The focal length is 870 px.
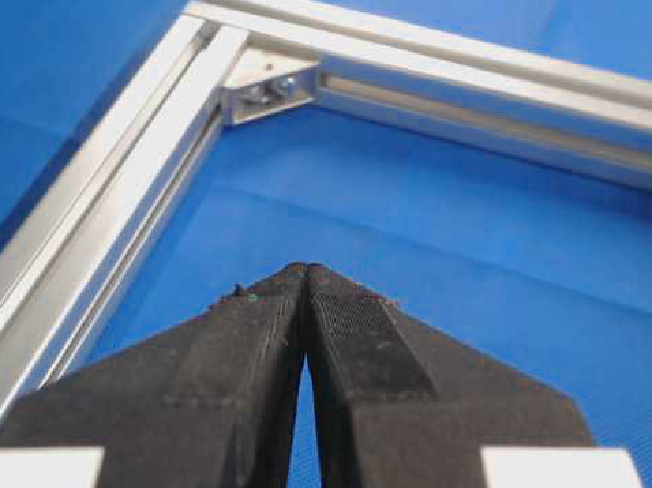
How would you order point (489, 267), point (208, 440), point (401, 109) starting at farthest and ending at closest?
point (401, 109) → point (489, 267) → point (208, 440)

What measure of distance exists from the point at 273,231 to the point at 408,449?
24.3cm

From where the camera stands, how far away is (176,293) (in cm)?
28.8

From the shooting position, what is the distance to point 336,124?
35.5cm

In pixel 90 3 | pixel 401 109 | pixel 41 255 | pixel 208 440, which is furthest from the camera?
pixel 90 3

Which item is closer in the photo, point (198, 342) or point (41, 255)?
point (198, 342)

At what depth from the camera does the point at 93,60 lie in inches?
14.67

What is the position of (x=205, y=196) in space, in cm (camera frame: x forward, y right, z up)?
(32.1, -4.5, 1.7)

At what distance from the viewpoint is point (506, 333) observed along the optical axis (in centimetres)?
28.8

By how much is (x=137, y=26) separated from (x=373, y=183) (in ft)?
0.463

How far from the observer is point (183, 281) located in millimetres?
292

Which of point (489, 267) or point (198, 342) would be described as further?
point (489, 267)

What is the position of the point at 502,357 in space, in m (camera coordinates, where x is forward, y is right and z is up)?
(0.283, 0.057, -0.037)

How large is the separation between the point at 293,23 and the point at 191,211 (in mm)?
97

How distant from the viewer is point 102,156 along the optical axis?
302 mm

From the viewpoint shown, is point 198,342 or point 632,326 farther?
point 632,326

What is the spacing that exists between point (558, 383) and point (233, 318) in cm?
19.0

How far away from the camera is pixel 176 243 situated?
30.4 cm

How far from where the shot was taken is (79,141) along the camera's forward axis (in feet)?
1.106

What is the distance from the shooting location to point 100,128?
30.8cm

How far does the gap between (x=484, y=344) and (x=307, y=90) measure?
5.20 inches

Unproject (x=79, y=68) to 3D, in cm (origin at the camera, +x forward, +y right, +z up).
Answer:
(36.8, -10.5, 7.5)

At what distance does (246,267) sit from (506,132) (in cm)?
11.8
